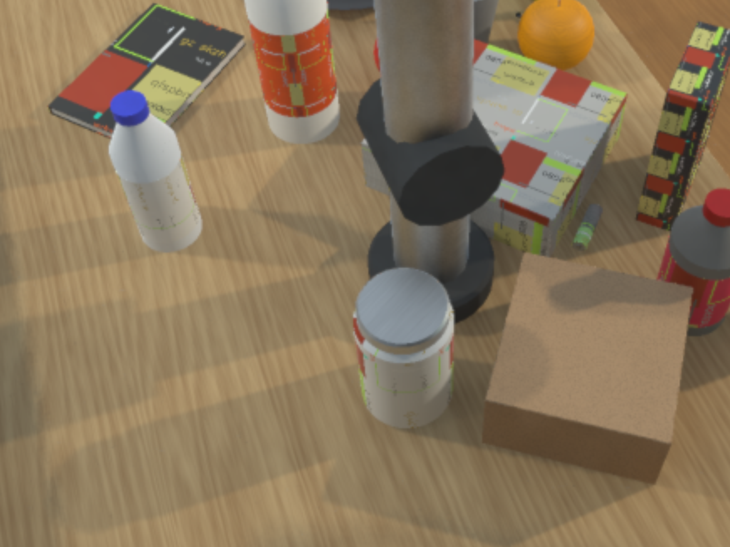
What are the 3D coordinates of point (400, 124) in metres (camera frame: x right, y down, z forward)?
(0.026, -0.110, 0.746)

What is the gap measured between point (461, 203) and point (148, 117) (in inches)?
11.21

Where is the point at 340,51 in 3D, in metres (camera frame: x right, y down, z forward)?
(-0.027, -0.250, 1.140)

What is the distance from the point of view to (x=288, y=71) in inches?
38.46

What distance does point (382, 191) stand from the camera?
39.99 inches

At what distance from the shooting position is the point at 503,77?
1.010m

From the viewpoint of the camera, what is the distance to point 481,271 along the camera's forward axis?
915 millimetres

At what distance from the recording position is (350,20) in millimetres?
1168

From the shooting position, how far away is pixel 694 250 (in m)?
0.820

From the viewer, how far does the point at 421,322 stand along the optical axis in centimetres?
77.0

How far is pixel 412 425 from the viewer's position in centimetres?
86.1

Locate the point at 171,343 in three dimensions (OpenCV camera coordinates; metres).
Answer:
(-0.173, 0.063, 0.934)

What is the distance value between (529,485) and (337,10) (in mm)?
614

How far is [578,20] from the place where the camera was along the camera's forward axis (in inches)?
41.18
